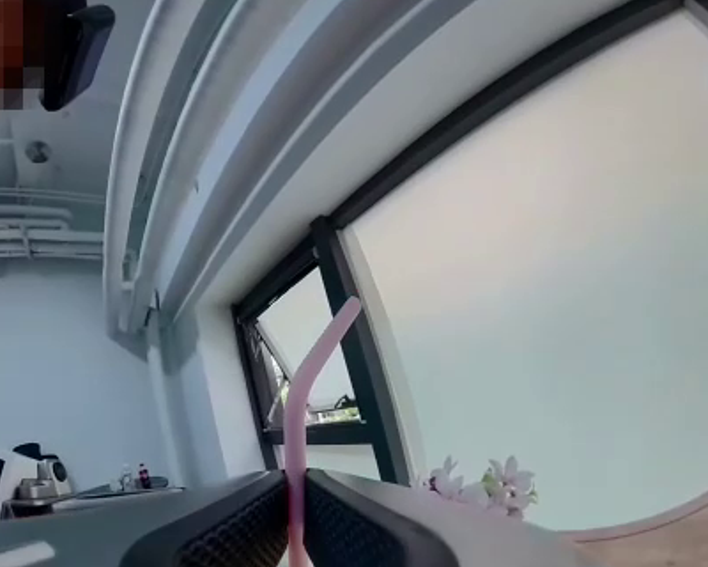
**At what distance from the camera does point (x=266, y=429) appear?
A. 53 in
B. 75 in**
A.

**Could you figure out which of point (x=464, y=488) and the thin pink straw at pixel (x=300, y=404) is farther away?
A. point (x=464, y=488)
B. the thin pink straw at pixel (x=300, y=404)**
A.

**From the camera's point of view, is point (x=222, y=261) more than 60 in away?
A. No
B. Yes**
A.

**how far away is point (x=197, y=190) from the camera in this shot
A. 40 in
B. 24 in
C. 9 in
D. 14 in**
A.

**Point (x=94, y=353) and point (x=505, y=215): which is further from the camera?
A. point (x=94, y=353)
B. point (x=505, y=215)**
A.

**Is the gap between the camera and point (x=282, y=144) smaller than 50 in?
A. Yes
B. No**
A.

